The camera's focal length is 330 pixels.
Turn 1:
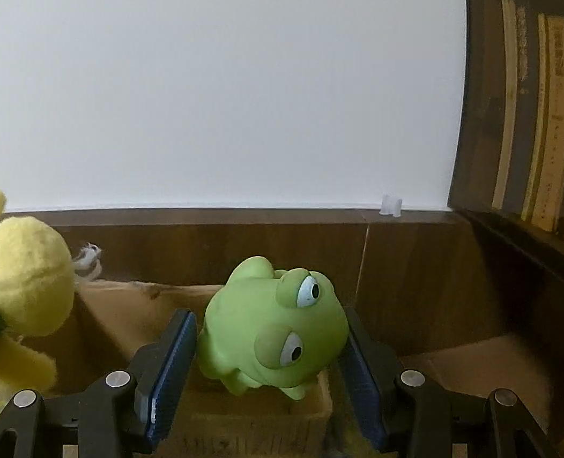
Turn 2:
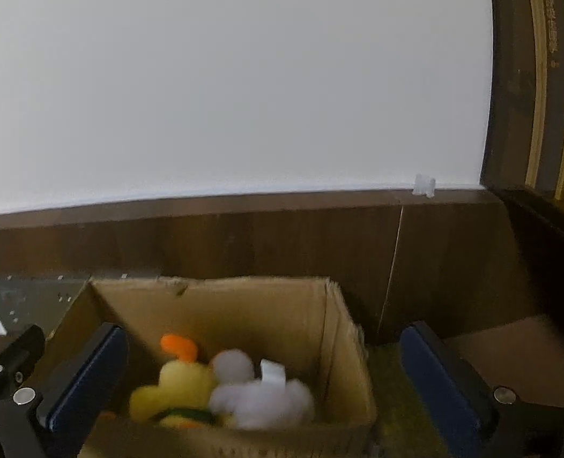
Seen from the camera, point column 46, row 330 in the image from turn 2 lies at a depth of 13 in.
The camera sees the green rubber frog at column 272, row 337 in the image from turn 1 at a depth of 4 in.
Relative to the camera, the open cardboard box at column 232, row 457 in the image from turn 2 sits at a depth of 6 in.
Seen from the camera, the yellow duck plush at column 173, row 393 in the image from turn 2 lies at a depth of 11 in.
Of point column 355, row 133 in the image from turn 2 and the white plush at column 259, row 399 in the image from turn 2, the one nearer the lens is the white plush at column 259, row 399 in the image from turn 2.
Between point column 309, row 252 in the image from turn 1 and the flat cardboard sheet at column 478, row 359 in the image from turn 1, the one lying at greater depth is the flat cardboard sheet at column 478, row 359 in the image from turn 1.
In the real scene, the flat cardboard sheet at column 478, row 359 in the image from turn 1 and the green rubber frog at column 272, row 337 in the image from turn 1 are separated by 19 in, point to point.
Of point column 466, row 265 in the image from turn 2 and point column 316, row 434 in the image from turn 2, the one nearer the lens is point column 316, row 434 in the image from turn 2.
